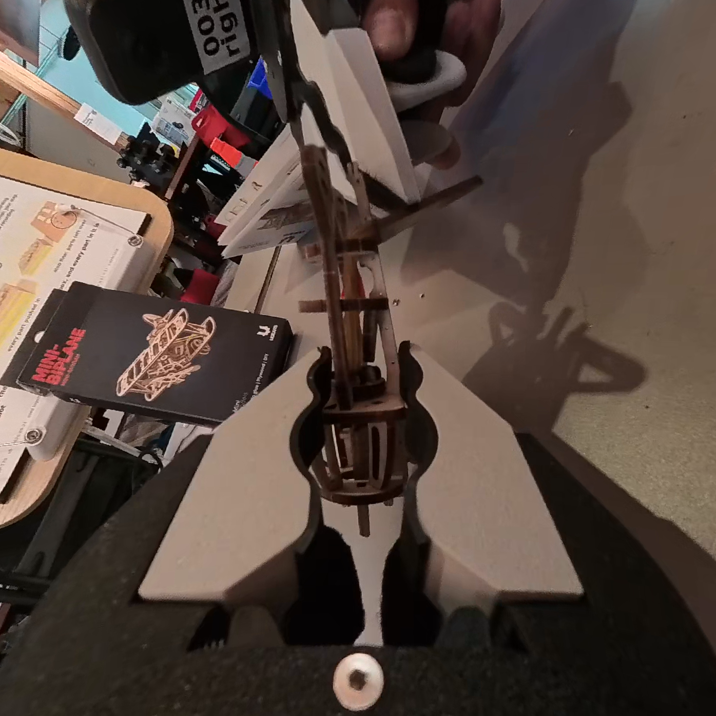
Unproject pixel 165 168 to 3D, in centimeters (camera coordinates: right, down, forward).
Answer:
(-112.6, -108.9, 255.2)

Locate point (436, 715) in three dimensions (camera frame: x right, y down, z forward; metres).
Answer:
(0.009, 0.041, 0.043)

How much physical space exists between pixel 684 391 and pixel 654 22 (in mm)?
161

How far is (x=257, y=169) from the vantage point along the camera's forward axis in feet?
1.115

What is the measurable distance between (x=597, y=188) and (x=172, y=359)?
0.286 m

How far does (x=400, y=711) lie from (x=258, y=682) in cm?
1.7

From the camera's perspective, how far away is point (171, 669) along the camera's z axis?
1.89 inches

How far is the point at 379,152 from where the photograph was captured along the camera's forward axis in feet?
0.492

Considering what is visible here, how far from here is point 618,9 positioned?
0.197 m

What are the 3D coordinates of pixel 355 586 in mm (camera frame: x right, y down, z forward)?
(-1, 98, 168)

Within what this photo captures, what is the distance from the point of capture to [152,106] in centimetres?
533.2

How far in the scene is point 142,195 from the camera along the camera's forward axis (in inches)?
17.37

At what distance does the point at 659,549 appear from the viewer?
0.310 ft

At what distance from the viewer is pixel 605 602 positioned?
5.8 centimetres

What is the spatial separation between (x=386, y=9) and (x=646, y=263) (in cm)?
12.8

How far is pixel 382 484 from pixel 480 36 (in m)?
0.215

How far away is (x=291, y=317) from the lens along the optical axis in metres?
0.375

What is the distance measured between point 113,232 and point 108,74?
0.801 feet
